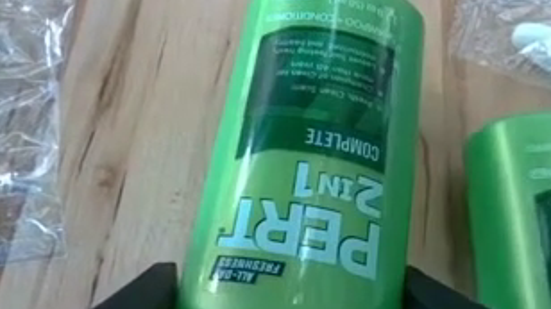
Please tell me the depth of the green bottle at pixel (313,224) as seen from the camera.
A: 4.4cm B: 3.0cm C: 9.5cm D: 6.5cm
C
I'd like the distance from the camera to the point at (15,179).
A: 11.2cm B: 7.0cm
A
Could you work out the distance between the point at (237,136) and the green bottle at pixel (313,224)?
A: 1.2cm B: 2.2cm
B
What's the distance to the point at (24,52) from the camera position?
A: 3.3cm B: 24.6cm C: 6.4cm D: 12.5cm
D
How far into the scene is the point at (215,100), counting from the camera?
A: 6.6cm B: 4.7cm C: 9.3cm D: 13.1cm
D
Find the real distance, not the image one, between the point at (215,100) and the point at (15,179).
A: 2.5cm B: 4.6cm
B
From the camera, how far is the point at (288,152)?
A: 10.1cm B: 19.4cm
A
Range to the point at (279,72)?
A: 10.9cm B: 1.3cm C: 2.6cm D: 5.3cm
A
